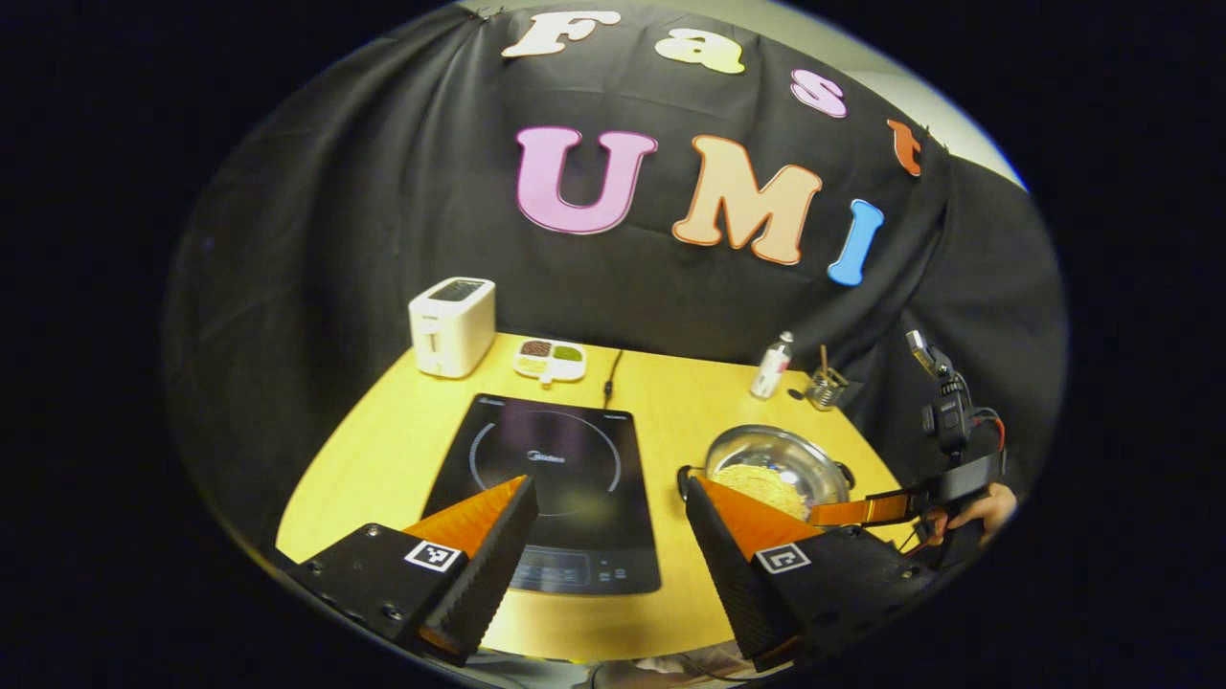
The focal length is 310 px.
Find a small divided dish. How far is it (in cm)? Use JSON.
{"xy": [550, 361], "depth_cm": 66.5}
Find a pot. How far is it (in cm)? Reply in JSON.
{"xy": [778, 469], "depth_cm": 42.2}
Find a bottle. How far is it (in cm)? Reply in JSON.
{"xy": [772, 366], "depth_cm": 62.9}
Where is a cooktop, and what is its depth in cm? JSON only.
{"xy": [556, 478], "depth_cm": 34.8}
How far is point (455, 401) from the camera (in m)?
0.490
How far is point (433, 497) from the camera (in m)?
0.281
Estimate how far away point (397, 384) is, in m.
0.482
